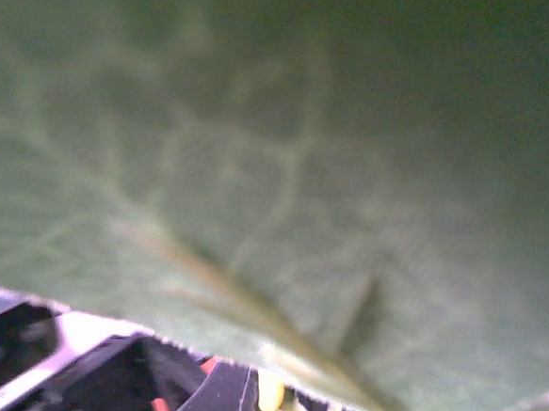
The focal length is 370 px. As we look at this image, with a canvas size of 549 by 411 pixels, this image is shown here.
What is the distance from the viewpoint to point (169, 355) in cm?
20.8

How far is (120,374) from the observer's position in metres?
0.209

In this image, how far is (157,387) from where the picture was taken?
0.748ft

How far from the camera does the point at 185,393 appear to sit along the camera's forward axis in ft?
0.686

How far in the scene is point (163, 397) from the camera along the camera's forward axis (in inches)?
9.05
